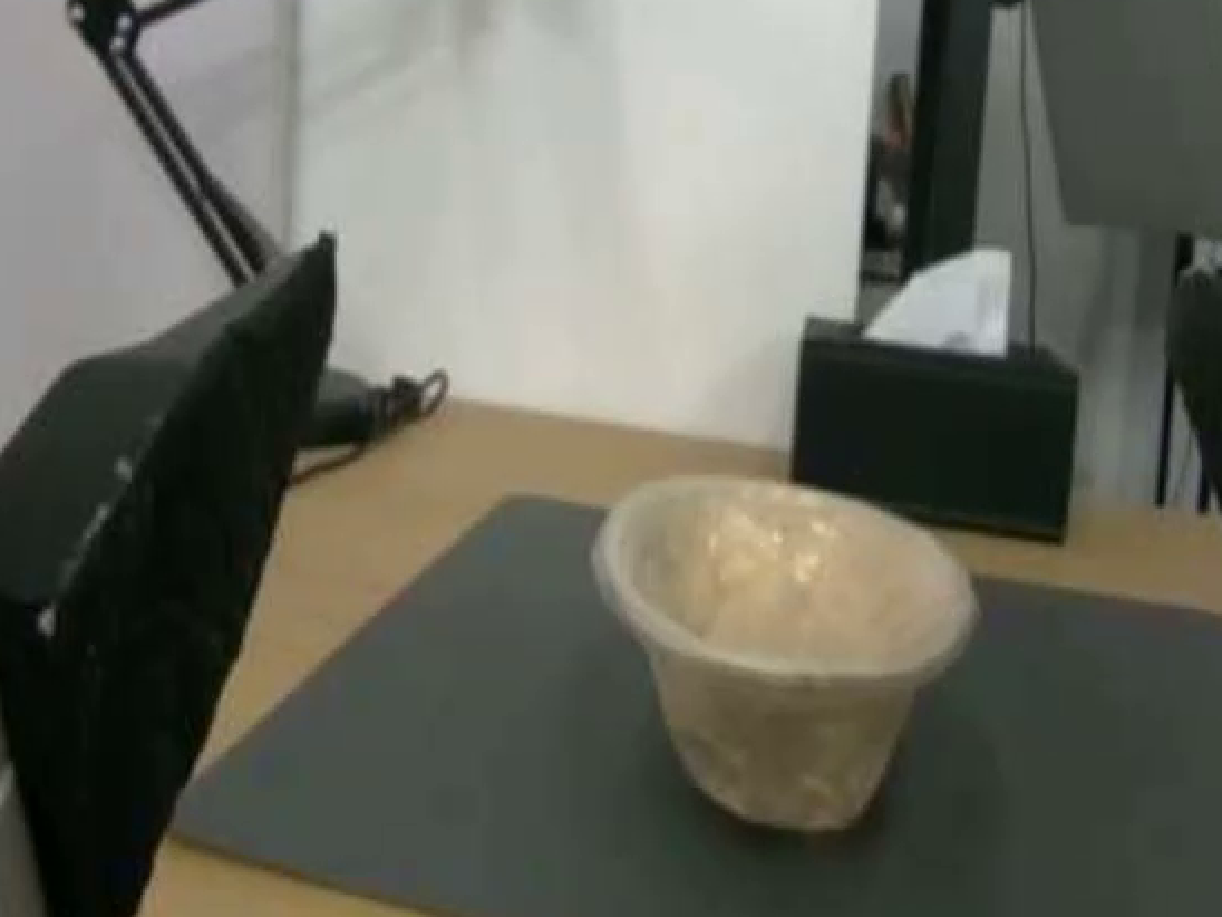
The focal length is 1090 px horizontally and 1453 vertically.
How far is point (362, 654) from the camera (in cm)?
51.9
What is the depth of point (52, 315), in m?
1.06
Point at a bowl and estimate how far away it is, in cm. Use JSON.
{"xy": [790, 610], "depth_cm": 50.2}
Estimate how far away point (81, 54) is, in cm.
103.1
